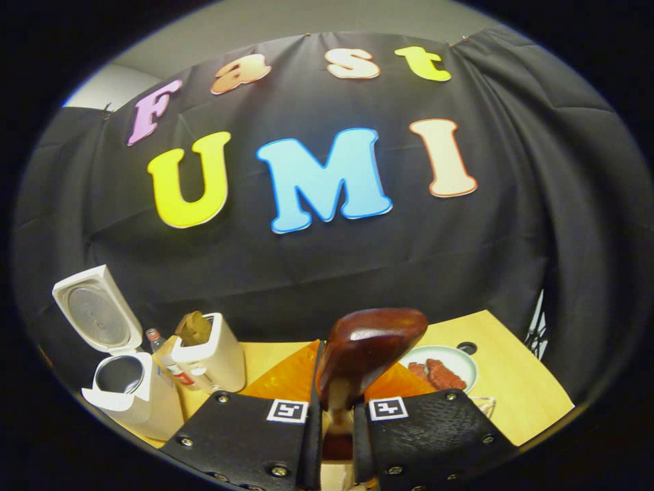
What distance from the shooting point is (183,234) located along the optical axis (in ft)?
1.979

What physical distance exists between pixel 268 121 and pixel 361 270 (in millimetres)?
593

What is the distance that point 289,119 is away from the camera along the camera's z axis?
0.561 metres

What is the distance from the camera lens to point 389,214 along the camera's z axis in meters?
0.613

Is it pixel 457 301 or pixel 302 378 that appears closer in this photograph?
pixel 302 378

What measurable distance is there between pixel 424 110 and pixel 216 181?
721 millimetres

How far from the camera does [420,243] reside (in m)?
0.622

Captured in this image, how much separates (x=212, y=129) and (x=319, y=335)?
85.1 centimetres

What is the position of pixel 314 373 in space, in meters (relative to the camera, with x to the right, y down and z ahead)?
(-0.007, 0.074, 0.096)

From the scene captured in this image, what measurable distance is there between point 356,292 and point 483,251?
1.510ft

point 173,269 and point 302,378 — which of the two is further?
point 173,269

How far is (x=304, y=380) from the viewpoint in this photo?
0.297ft

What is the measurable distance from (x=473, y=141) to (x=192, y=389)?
119.6 cm

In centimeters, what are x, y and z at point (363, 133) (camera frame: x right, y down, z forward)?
(10.5, -38.0, 57.4)

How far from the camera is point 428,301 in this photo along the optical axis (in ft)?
2.129

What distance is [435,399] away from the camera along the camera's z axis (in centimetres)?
5.9

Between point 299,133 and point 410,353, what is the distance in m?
0.730

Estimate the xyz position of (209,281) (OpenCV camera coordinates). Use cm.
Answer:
(-38.3, 13.2, 63.6)

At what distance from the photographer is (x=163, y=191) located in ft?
1.818

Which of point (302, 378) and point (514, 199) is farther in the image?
point (514, 199)

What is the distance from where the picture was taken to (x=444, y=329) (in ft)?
1.649
